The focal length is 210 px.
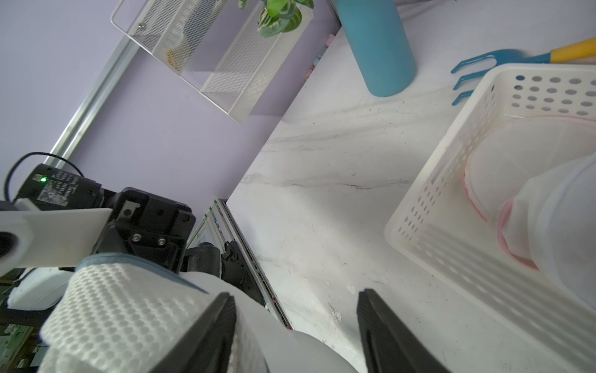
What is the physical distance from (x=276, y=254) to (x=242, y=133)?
39.3 centimetres

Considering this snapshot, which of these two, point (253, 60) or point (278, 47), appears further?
point (253, 60)

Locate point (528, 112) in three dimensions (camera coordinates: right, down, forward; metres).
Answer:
(0.316, -0.087, 0.281)

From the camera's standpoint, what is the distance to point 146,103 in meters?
0.530

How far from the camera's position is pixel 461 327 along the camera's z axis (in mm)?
255

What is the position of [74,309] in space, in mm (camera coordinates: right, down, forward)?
(-91, 49, 86)

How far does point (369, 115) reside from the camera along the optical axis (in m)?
0.467

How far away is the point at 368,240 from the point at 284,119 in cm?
45.4

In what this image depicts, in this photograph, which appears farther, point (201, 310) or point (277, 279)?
point (277, 279)

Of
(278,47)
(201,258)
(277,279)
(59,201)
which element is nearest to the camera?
(59,201)

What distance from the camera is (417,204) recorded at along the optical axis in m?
0.278

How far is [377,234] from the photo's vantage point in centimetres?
35.9

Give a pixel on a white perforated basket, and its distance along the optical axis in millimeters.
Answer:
(419,206), 282 millimeters

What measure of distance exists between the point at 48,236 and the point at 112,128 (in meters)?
0.465

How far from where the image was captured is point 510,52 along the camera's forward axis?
319 mm

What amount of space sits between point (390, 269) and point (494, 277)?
119mm

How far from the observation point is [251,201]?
62.3cm

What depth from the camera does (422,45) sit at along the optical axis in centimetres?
44.8
